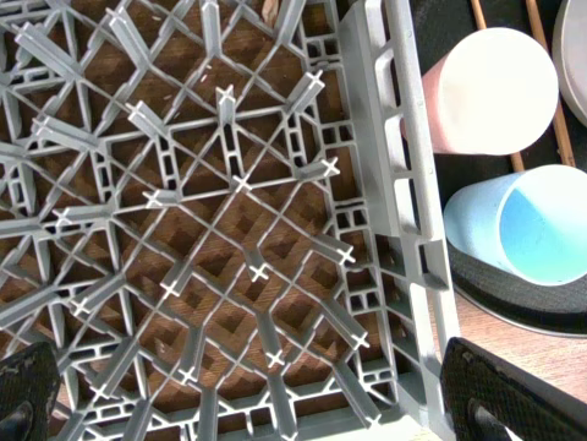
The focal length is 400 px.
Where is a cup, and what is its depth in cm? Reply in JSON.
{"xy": [527, 219], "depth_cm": 29.7}
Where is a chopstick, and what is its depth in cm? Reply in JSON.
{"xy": [536, 23], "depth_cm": 32.3}
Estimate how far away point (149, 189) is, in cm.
31.1
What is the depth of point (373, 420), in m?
0.245
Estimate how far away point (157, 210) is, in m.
0.313
